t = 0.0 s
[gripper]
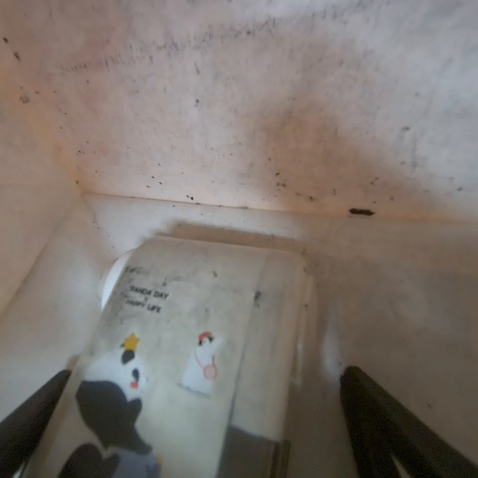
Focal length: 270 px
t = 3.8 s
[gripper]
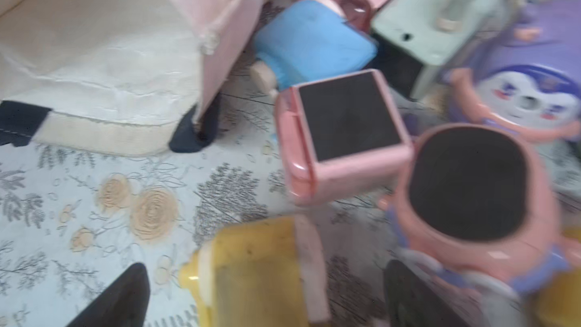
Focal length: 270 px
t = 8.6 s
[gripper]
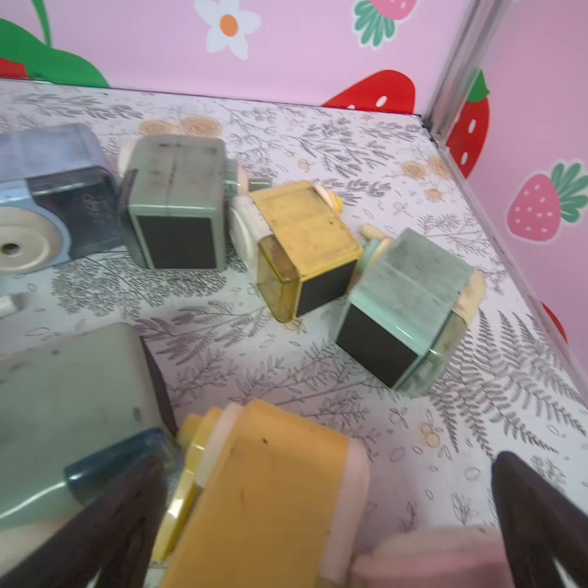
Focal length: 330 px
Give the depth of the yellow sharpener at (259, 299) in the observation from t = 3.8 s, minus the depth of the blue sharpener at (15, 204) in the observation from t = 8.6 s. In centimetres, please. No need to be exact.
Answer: -4 centimeters
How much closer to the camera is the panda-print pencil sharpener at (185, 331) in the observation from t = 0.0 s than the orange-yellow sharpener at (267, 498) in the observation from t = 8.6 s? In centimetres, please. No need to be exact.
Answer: 5 centimeters
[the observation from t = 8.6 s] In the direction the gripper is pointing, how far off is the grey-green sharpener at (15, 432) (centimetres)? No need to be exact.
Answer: 2 centimeters
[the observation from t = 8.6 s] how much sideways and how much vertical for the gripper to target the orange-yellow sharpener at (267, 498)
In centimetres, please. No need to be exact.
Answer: left by 2 centimeters and down by 4 centimeters
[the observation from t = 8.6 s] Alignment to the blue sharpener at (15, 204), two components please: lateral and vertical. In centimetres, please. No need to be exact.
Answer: left by 17 centimeters and up by 5 centimeters
